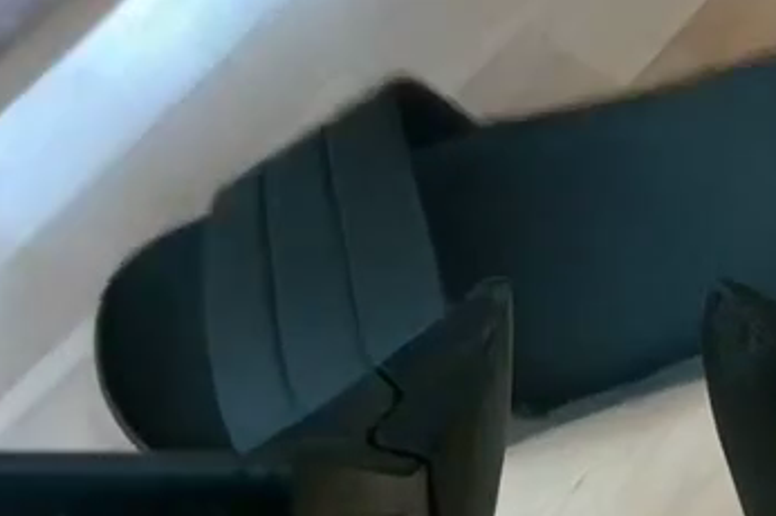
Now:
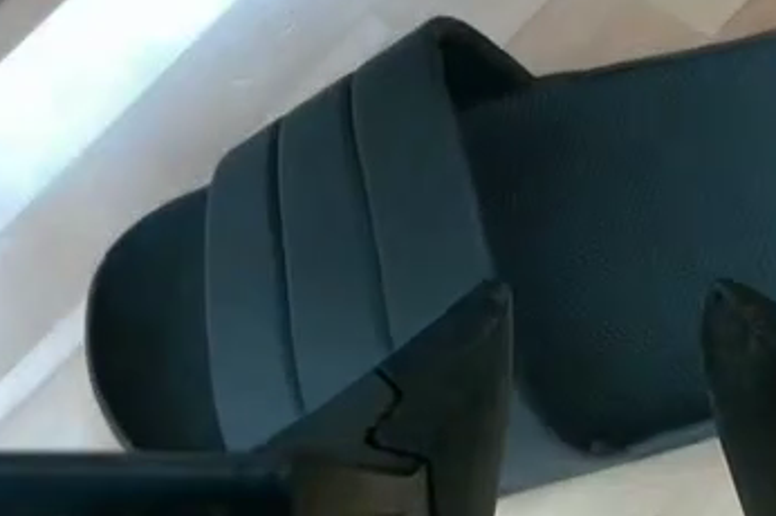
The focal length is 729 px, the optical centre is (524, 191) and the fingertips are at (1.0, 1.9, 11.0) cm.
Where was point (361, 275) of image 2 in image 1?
[337, 287]
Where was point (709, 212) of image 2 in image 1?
[617, 228]
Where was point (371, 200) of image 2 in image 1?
[344, 224]
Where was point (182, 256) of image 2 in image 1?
[182, 277]
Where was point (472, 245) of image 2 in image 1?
[425, 261]
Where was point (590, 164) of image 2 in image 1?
[521, 193]
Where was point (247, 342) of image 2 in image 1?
[243, 349]
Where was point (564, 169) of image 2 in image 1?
[499, 197]
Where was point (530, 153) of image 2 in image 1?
[472, 185]
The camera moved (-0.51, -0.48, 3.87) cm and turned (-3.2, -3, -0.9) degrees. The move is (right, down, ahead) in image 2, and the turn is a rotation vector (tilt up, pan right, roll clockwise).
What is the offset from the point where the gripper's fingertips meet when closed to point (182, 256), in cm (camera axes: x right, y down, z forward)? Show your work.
Match in image 1: (182, 277)
Lens distortion: small
With the camera's turn undone = (182, 277) rotated by (3.2, 3, 0.9) degrees = (228, 230)
Parallax in x = 228 − 182 = 46 px
Pixels from centre = 228 − 524 = -296 px
Depth = (focal length × move right − pixels from centre × move ahead) ÷ parallax = (729 × (-0.51) − (-296) × 3.87) ÷ 46 = (-371.79 − (-1145.52)) ÷ 46 = 773.73 ÷ 46 = 16.8 cm
Right of the camera = (x − centre x) × depth ÷ focal length = (182 − 524) × 16.8 ÷ 729 = -7.9 cm
Down from the camera = (y − centre y) × depth ÷ focal length = (256 − 191) × 16.8 ÷ 729 = 1.5 cm
Offset = (right, down, depth) − fingertips = (-7.9, 1.5, 16.8) − (1.0, 1.9, 11.0) = (-8.9, -0.4, 5.8) cm
Between the fingers? no
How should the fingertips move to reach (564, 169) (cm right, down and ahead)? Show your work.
Match in image 1: (499, 197)
Lens distortion: small
With the camera's turn undone = (499, 197) rotated by (3.2, 3, 0.9) degrees = (537, 156)
Parallax in x = 537 − 564 = -27 px
Pixels from centre = 537 − 524 = 13 px
Depth = (focal length × move right − pixels from centre × move ahead) ÷ parallax = (729 × (-0.51) − 13 × 3.87) ÷ (-27) = (-371.79 − 50.31) ÷ (-27) = -422.1 ÷ (-27) = 15.6 cm
Right of the camera = (x − centre x) × depth ÷ focal length = (564 − 524) × 15.6 ÷ 729 = 0.9 cm
Down from the camera = (y − centre y) × depth ÷ focal length = (169 − 191) × 15.6 ÷ 729 = -0.5 cm
Offset = (right, down, depth) − fingertips = (0.9, -0.5, 15.6) − (1.0, 1.9, 11.0) = (-0.1, -2.4, 4.6) cm
Between the fingers? no
